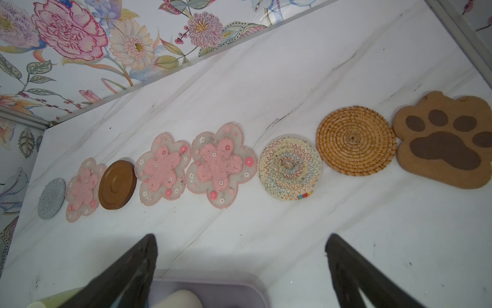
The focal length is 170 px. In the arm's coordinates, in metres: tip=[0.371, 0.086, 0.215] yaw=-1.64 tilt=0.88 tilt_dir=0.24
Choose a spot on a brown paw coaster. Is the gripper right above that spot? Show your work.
Brown paw coaster: pixel (443, 128)
Going straight down, the gripper lands at: (281, 224)
Offset right in the image ≈ 0.227 m
Offset up in the image ≈ 0.113 m
Image right, in the arm's axes = (cos(yaw), sin(yaw)) = (cos(-1.64), sin(-1.64)) = (-0.069, -0.998)
Image up, in the arm's axes = (-sin(yaw), cos(yaw)) = (0.998, -0.069)
Move = offset right × image right + offset up × image up = 0.227 × (-0.069, -0.998) + 0.113 × (0.998, -0.069) = (0.097, -0.234) m
Goal = tip + move = (0.371, 0.086) + (0.097, -0.234) = (0.468, -0.148) m
Distance to move = √(0.097² + (-0.234)²) = 0.253 m
Lined up (within 0.02 m)? 0.253 ≥ 0.02, so no
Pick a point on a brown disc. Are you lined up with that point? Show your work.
Brown disc: pixel (118, 180)
Going straight down, the gripper lands at: (281, 224)
Offset right in the image ≈ -0.375 m
Offset up in the image ≈ 0.087 m
Image right, in the arm's axes = (cos(yaw), sin(yaw)) = (cos(-1.64), sin(-1.64)) = (-0.069, -0.998)
Image up, in the arm's axes = (-sin(yaw), cos(yaw)) = (0.998, -0.069)
Move = offset right × image right + offset up × image up = -0.375 × (-0.069, -0.998) + 0.087 × (0.998, -0.069) = (0.113, 0.368) m
Goal = tip + move = (0.371, 0.086) + (0.113, 0.368) = (0.484, 0.454) m
Distance to move = √(0.113² + 0.368²) = 0.385 m
Lined up (within 0.02 m)? 0.385 ≥ 0.02, so no
